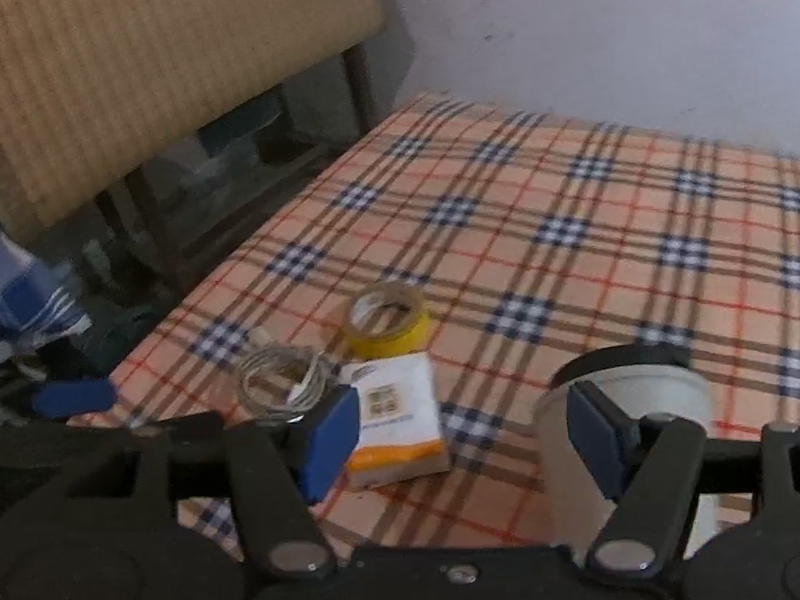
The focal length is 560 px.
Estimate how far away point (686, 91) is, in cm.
95.7
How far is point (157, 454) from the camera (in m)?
0.08
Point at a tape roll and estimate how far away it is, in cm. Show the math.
Location: (385, 314)
Opposite edges: (343, 326), (427, 312)
Size in the image = √((427 - 343)² + (326 - 312)²) = 85 px
Physical size ≈ 5.9 cm
Distance = focal length × physical size / size in the image = 560 × 5.9 / 85 = 38.9 cm
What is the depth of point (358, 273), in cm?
44.5
